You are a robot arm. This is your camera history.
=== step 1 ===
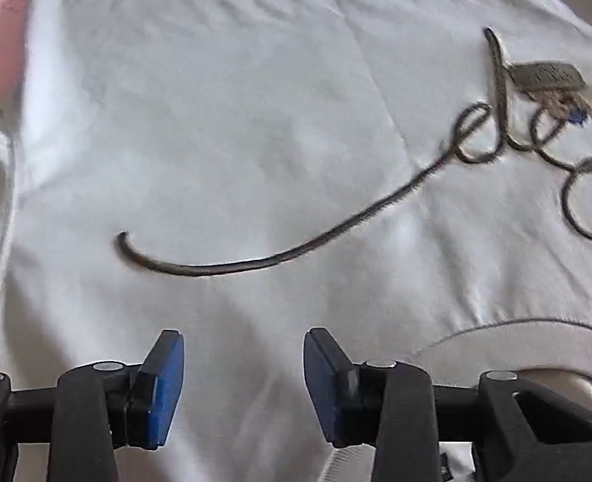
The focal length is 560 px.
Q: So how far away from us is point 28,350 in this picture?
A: Approx. 17.4 cm
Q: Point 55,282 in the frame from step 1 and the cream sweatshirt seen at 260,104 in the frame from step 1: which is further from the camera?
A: The cream sweatshirt seen at 260,104 in the frame from step 1
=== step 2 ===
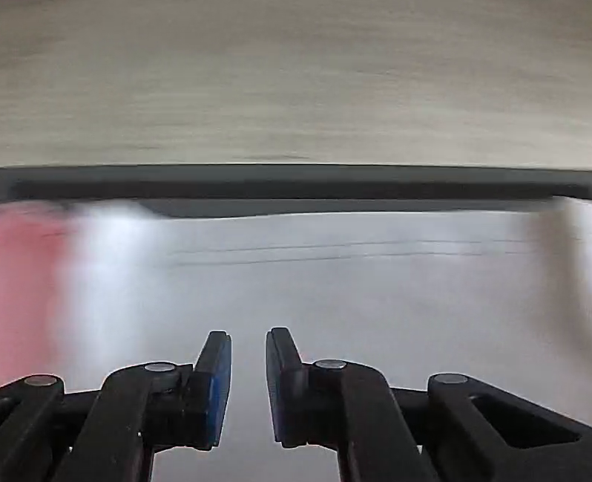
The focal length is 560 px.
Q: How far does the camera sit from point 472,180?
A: Approx. 28.2 cm
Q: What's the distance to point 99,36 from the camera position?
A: Approx. 133.1 cm
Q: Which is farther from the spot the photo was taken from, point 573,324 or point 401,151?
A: Point 401,151
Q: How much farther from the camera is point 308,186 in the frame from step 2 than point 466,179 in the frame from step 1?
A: 5.9 cm
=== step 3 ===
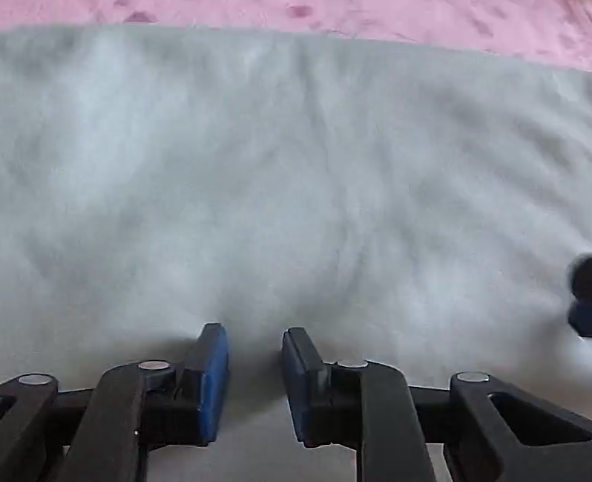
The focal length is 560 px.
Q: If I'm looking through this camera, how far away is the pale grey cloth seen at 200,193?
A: Approx. 17.5 cm
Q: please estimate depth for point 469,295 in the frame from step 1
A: Approx. 19.1 cm
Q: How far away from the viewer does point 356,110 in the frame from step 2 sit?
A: Approx. 107.4 cm
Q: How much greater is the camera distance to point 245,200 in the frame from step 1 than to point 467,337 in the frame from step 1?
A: Approx. 3.2 cm
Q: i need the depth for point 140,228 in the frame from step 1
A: Approx. 20.3 cm
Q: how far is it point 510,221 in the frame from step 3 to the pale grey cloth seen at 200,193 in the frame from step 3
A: Approx. 12.6 cm
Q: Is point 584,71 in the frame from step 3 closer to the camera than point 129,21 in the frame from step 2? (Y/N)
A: Y
